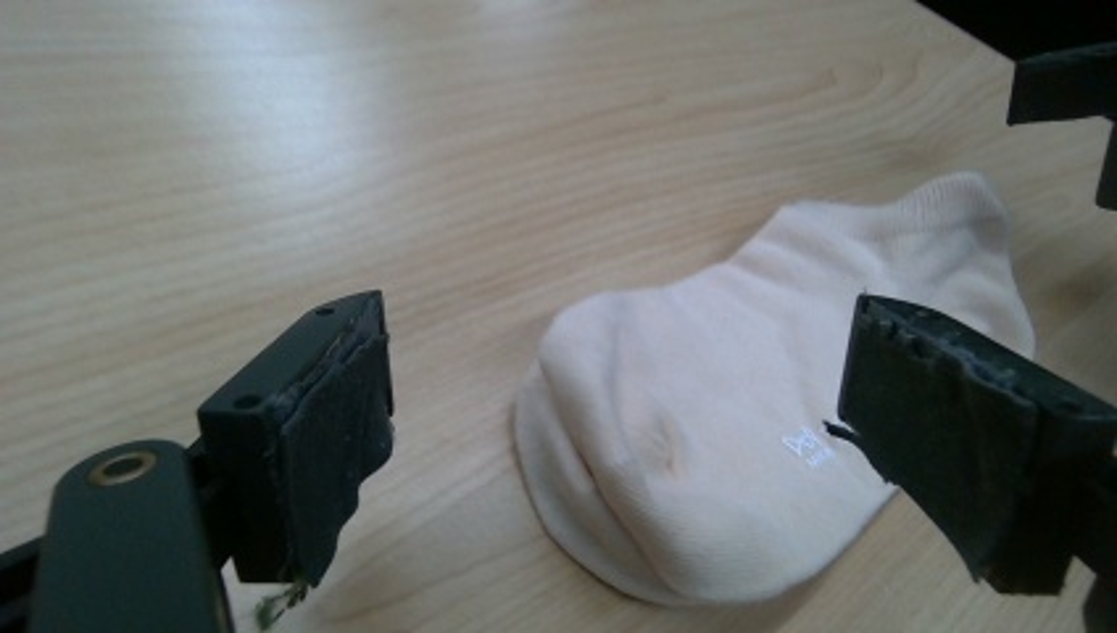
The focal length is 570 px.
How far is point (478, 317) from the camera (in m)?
0.165
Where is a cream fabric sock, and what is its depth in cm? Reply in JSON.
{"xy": [699, 494], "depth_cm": 11.8}
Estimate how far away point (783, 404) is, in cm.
15.6
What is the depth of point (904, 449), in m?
0.083
